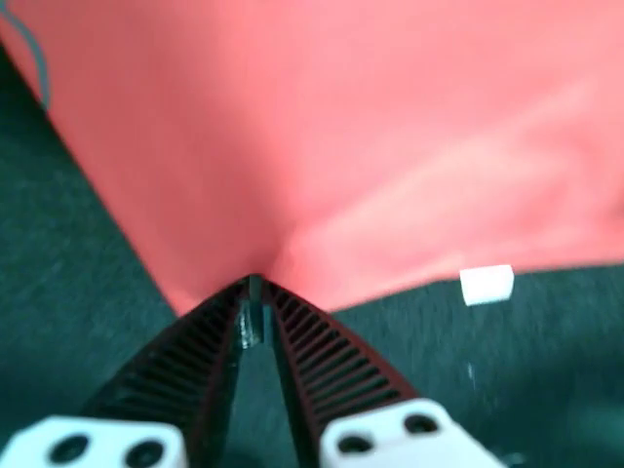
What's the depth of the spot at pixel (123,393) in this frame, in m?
About 0.079 m from the camera.
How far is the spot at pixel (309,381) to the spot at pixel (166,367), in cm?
Looks like 2.8 cm.
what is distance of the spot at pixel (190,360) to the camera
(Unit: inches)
Looks like 3.5 in.
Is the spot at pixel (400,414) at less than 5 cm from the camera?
no
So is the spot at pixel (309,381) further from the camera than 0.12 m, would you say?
no
